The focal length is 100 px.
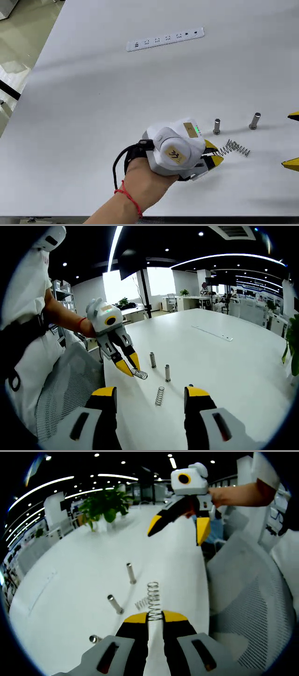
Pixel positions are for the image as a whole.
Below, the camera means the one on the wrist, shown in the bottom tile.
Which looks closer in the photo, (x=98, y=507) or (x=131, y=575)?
(x=131, y=575)

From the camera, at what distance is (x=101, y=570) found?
291 mm

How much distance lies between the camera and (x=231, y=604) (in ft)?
0.512

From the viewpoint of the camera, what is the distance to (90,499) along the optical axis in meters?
0.412

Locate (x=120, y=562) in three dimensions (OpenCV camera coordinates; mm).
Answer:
(-107, -12, 318)

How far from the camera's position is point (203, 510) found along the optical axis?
140 mm

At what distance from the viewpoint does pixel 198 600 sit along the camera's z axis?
202 millimetres

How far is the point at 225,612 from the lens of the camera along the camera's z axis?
0.523ft

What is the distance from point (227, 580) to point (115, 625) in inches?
10.90

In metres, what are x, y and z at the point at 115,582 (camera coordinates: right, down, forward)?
(-0.099, 0.044, 0.252)

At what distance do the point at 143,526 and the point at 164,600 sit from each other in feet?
1.630

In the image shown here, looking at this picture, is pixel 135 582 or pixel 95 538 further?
pixel 95 538

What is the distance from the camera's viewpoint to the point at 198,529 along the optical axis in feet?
0.427

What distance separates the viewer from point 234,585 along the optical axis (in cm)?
16.7

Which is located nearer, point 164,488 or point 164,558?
point 164,558

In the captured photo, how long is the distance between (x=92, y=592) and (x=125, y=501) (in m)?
0.585

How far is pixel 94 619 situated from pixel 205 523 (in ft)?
0.933

